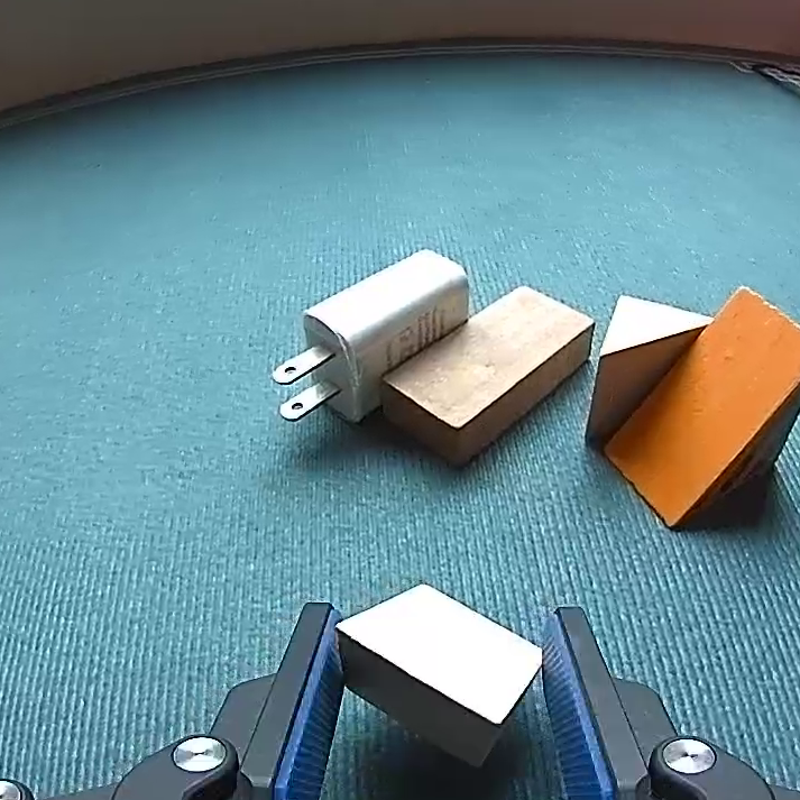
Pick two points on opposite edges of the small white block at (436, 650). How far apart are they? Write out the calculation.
True size ≈ 2.2 cm
Edges: (397, 719), (462, 605)
Apparent size = √((462 − 397)² + (719 − 605)²) = 131 px
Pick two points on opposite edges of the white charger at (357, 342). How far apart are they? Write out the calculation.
True size ≈ 6.1 cm
Edges: (281, 415), (445, 258)
Apparent size = √((445 − 281)² + (415 − 258)²) = 227 px
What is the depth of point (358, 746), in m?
0.127
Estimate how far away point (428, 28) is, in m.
0.440
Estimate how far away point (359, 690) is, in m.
0.114
